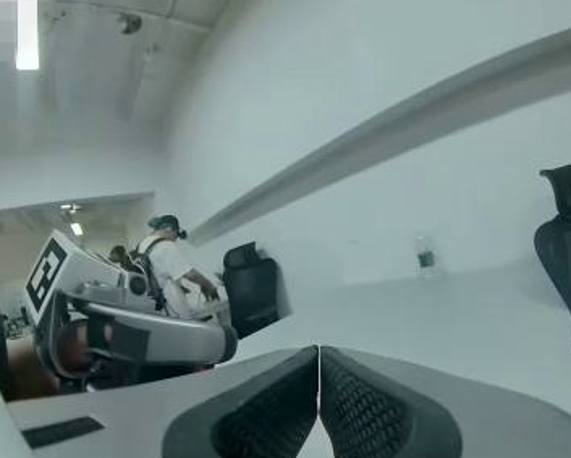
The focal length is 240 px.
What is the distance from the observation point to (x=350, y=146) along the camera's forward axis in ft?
3.778

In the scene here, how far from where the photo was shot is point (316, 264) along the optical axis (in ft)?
4.812

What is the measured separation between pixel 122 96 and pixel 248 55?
78.51 inches

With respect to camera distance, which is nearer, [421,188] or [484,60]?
[484,60]

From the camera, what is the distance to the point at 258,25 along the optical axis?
4.364 feet

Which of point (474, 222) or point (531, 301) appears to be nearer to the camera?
point (531, 301)

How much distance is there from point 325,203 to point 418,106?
681mm

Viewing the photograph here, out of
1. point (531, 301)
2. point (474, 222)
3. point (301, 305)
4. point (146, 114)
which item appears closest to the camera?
point (531, 301)

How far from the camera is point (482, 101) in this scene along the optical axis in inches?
26.74

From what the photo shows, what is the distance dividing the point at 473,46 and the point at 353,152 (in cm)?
69.4

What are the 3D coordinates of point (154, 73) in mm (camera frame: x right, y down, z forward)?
(-1350, -1537, 2124)

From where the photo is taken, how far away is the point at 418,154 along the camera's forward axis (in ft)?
2.995

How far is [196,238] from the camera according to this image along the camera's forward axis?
9.161 feet

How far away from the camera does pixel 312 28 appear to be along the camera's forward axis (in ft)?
3.385

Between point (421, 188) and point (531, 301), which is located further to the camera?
point (421, 188)

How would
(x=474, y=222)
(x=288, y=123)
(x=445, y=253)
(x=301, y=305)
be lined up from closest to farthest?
(x=474, y=222), (x=445, y=253), (x=288, y=123), (x=301, y=305)

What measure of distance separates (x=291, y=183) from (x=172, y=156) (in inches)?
73.62

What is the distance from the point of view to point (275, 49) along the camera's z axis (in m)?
1.245

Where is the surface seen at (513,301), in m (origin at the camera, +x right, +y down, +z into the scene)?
(0.579, 0.190, 0.454)

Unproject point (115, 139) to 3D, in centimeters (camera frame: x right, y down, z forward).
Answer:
(-202.4, -103.4, 257.5)

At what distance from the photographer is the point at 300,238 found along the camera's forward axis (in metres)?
1.531

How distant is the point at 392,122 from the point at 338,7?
2.054ft

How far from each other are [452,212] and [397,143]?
1.268 ft
